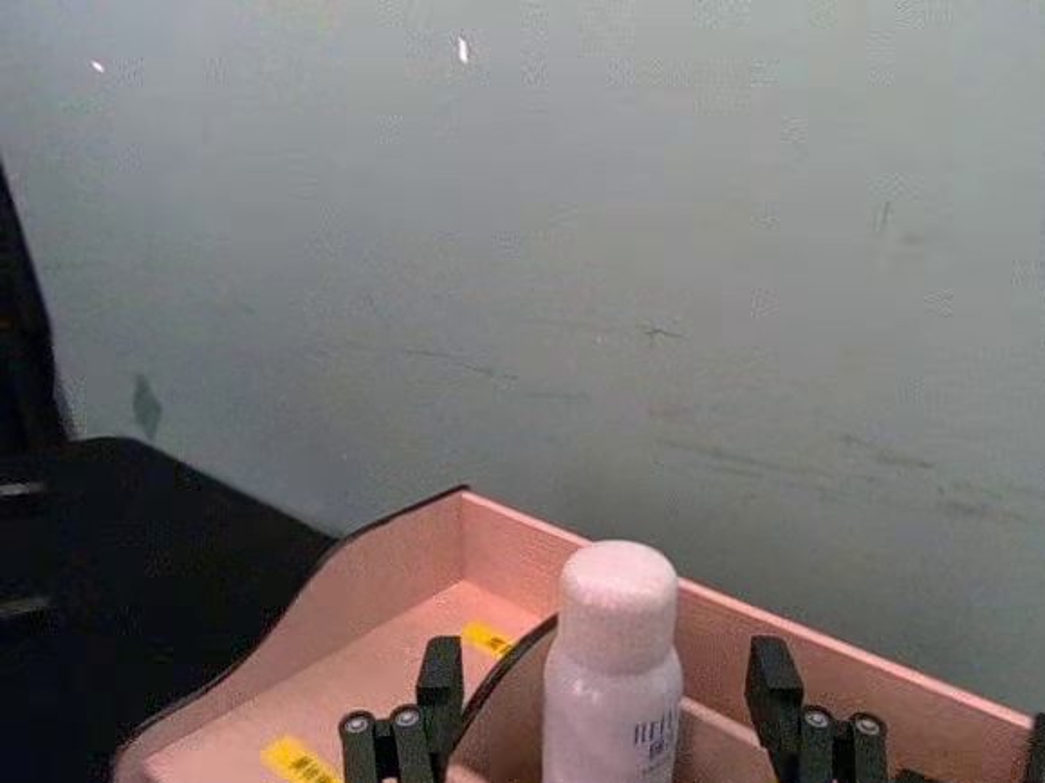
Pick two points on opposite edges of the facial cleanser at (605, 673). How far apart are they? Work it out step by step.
Real size ≈ 4.3 cm
Edge pixels: (544, 673), (681, 673)
Size in the image = 681 - 544 = 137 px
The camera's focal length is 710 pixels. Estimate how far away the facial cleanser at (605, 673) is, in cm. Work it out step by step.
Depth = focal length × real size / size in the image = 710 × 4.3 / 137 = 22.3 cm
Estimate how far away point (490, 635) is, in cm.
35.5
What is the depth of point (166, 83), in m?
0.566
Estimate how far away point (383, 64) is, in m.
0.428
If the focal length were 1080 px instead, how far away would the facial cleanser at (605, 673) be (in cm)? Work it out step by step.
Depth = focal length × real size / size in the image = 1080 × 4.3 / 137 = 33.9 cm
